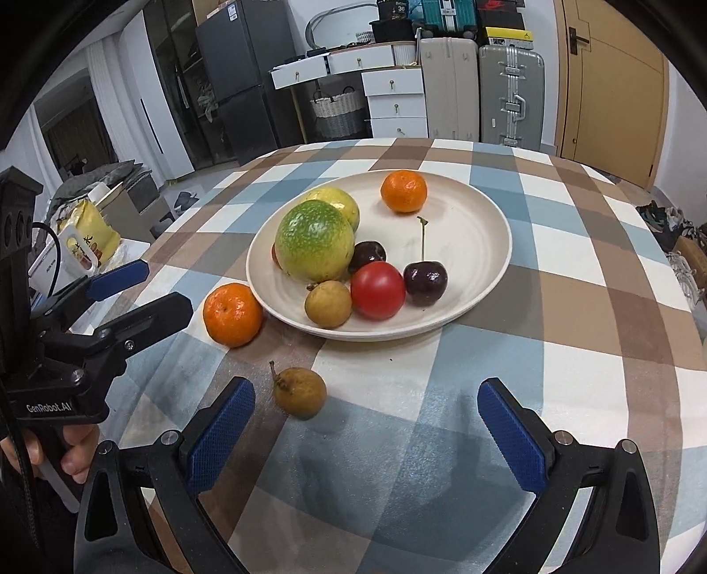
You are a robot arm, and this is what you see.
(1) The spot at (366, 209) — depth? Spell it out.
Solution: Two hundred forty-five millimetres.
(2) camera to the spot at (401, 117) distance pls
Spell it out.
Solution: One thousand two hundred eighty-nine millimetres.
(3) How do the spot at (186, 230) and the spot at (452, 89) compare, which is closer to the camera?
Solution: The spot at (186, 230).
(4) Which sits closer to the camera, the spot at (412, 522) or the spot at (423, 292), in this frame?
Solution: The spot at (412, 522).
